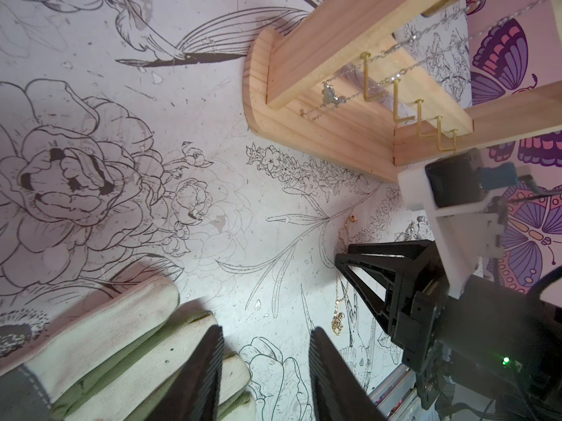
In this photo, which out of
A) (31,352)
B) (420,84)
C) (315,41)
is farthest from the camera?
(420,84)

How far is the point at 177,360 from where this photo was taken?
0.503 feet

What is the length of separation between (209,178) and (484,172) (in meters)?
0.185

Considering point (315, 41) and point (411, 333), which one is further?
point (411, 333)

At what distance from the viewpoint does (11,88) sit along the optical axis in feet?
0.369

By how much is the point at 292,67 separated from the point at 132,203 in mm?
146

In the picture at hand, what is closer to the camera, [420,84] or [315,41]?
[315,41]

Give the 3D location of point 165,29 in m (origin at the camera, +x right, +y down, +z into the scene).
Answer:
(-0.081, -0.119, 0.159)

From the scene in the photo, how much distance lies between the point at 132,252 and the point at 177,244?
2.7 cm

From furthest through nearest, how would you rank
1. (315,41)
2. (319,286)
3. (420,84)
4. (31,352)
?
(319,286) → (420,84) → (315,41) → (31,352)

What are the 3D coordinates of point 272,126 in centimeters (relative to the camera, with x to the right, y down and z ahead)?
(-0.8, -6.7, 19.9)

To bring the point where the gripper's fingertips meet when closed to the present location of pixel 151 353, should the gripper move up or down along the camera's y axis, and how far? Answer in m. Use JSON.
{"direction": "down", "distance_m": 0.035}

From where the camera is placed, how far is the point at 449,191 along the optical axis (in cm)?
16.2

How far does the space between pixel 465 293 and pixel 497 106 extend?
0.581ft

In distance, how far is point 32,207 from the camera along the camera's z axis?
11.7 centimetres

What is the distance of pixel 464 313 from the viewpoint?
0.604 feet

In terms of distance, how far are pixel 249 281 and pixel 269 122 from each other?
0.126m

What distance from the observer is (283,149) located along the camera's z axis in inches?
8.75

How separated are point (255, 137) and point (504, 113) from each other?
0.241 m

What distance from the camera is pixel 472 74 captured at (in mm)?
607

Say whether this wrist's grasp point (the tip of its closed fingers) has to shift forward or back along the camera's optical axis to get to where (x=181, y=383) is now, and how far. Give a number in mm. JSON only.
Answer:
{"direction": "back", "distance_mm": 31}

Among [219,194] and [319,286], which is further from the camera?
[319,286]

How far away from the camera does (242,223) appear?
194 millimetres

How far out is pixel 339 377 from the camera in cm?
6.9

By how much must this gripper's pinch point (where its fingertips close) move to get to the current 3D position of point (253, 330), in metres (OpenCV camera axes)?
(-0.018, 0.045, 0.104)

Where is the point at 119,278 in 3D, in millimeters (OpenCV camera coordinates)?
(-100, 39, 141)

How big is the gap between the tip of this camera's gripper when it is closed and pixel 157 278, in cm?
9.1
